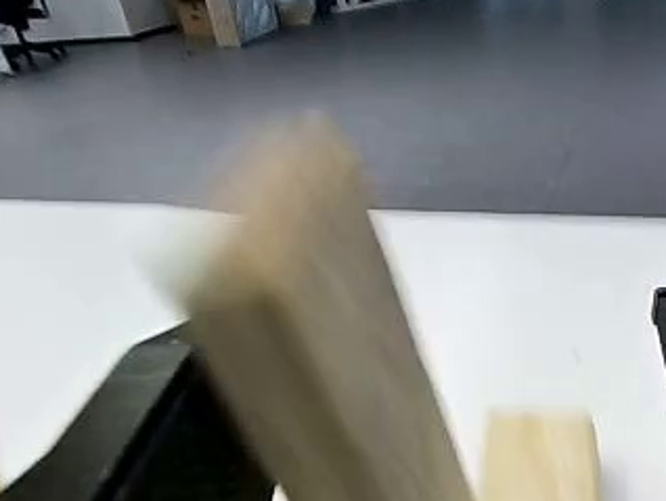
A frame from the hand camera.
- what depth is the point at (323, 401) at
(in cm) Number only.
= 6.3
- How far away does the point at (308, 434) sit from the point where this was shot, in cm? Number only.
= 6.4
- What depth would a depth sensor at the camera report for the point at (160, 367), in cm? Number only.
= 7.0
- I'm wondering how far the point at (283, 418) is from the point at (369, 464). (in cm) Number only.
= 1.0
